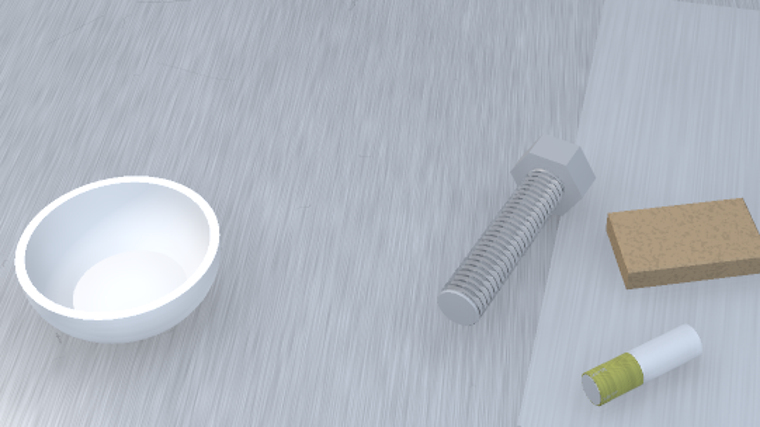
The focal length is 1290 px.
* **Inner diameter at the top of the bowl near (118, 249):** 74 mm
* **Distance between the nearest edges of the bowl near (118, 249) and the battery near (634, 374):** 155 mm
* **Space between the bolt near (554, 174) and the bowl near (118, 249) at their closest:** 92 mm
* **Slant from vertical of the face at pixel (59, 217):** 6 degrees
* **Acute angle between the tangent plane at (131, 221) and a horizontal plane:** 58 degrees
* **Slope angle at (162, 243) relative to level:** 44 degrees
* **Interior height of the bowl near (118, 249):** 29 mm
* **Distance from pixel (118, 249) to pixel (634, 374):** 231 mm
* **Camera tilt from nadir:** 46 degrees
